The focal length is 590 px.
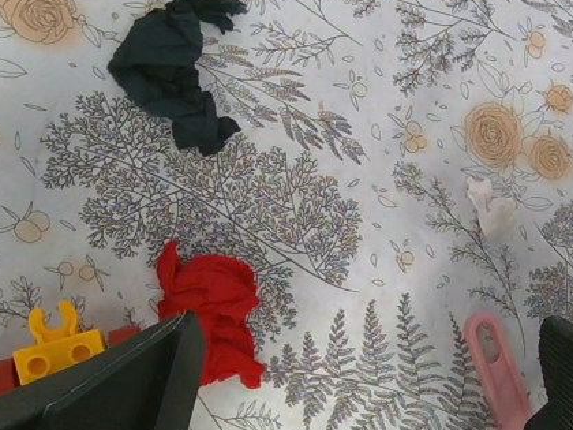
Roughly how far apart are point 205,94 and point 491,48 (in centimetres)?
17.5

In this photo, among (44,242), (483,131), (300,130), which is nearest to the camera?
(44,242)

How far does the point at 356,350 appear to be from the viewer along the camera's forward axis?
299 mm

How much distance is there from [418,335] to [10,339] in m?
0.193

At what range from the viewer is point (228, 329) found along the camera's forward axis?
10.86 inches

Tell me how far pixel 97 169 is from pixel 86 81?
0.042 meters

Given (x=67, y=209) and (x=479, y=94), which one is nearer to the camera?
(x=67, y=209)

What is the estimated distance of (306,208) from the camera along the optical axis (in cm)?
30.5

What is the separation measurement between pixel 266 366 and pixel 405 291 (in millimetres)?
83

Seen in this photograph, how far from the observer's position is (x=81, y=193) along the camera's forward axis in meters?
0.284

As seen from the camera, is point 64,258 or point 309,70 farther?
point 309,70

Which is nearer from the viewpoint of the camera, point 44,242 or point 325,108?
point 44,242

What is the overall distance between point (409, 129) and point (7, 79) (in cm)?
19.6

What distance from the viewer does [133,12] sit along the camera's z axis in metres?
0.301

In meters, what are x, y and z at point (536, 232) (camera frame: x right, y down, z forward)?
(0.149, 0.010, 0.332)

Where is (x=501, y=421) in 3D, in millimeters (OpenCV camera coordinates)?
(120, 115, 308)

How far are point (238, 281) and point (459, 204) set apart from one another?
13.4 centimetres

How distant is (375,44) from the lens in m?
0.326

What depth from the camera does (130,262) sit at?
0.283m

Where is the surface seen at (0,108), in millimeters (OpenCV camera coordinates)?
(-124, -46, 282)

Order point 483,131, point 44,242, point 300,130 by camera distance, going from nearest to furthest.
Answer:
point 44,242
point 300,130
point 483,131

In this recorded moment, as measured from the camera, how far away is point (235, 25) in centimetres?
31.1

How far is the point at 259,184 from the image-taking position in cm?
30.1
